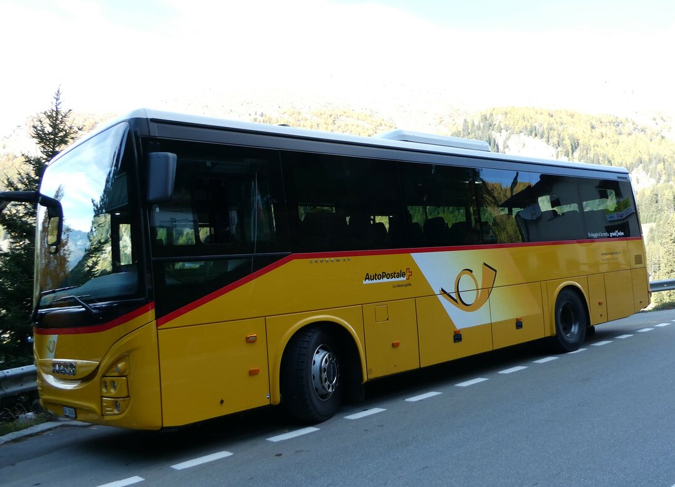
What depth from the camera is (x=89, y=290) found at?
5.29m

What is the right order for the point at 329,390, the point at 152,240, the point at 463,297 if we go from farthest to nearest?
the point at 463,297 > the point at 329,390 > the point at 152,240

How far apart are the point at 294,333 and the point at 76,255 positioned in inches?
88.8

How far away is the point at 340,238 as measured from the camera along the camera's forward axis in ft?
22.1

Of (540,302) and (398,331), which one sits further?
(540,302)

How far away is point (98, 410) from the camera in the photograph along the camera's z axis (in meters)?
5.10

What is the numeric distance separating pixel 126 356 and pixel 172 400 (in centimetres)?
55

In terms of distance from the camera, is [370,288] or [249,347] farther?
[370,288]

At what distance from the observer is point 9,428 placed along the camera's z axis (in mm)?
6838

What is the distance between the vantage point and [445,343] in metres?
7.81

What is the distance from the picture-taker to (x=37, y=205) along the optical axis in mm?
6282

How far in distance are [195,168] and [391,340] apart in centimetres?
312

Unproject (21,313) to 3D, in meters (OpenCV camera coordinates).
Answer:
(-6.69, 1.48, 12.62)

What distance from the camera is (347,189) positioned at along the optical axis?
691 cm

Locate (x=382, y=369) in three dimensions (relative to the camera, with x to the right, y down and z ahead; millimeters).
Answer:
(528, 1479, 6982)

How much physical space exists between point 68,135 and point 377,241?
12.1 m

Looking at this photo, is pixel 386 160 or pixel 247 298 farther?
pixel 386 160

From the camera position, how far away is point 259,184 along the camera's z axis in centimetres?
604

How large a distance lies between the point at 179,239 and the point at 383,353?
2.90 meters

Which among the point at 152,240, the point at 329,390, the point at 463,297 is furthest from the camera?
the point at 463,297

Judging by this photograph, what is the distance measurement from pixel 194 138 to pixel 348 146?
2.09 metres

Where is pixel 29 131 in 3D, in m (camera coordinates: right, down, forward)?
(-8.22, -3.00, 15.97)

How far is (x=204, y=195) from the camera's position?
556 centimetres
